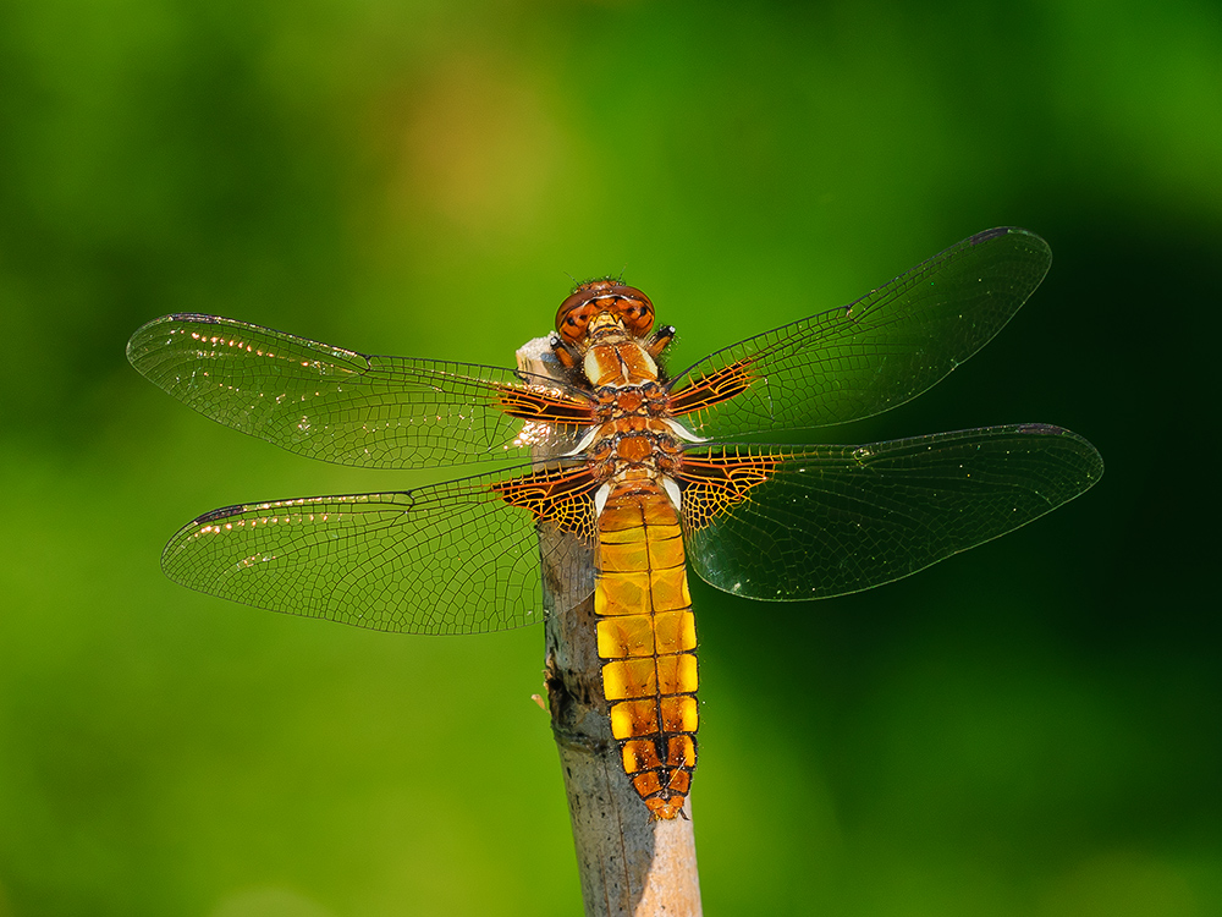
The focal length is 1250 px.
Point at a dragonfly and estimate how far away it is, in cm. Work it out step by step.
Location: (618, 477)
Edges: (164, 550), (1080, 440)
Span in the image = √((1080 - 164)² + (550 - 440)²) = 923 px
True span ≈ 6.7 cm
Depth = focal length × true span / span in the image = 1250 × 6.7 / 923 = 9.1 cm
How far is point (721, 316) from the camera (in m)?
0.126
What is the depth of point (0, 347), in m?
0.117
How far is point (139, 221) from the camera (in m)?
0.119
